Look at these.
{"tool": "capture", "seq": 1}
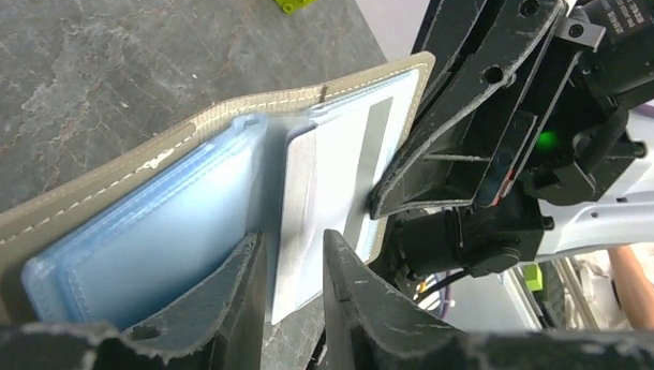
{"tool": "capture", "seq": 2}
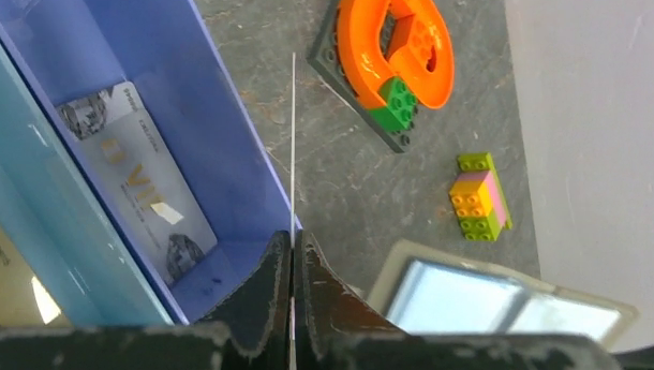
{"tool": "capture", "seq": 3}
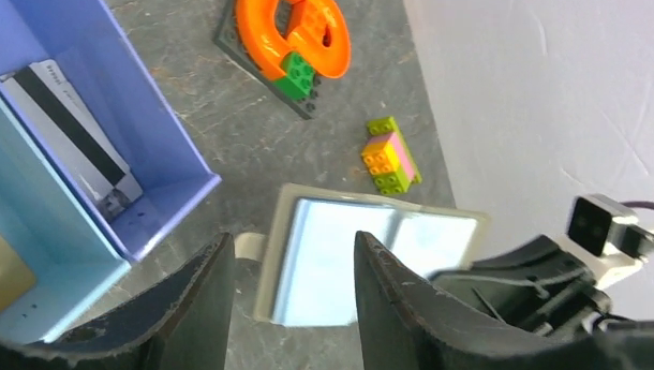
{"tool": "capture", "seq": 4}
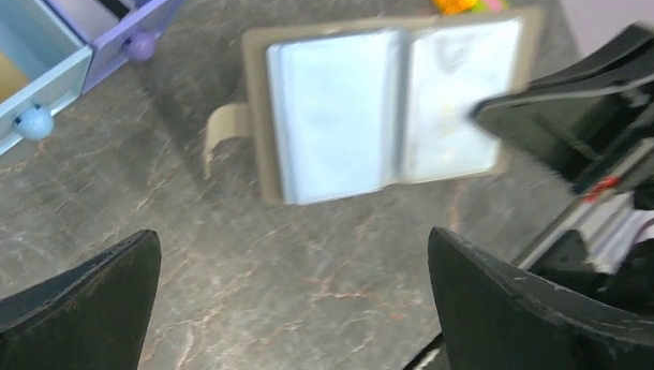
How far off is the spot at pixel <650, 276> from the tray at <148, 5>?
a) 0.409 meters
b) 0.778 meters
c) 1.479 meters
a
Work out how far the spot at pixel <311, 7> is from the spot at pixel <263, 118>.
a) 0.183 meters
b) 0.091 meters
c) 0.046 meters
a
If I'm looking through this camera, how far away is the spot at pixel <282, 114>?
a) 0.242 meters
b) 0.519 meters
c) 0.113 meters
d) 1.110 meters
a
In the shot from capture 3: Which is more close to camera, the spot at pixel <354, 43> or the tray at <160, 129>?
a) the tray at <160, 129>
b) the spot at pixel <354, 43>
a
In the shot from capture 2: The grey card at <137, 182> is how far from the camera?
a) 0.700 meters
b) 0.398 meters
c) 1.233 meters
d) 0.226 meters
d
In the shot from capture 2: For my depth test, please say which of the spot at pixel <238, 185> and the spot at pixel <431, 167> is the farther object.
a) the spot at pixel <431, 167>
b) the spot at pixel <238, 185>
a
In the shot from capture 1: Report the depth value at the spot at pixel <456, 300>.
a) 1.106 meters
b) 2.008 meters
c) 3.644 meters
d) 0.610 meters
d
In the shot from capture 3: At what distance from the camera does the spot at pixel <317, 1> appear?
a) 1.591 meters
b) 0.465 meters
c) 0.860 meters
b
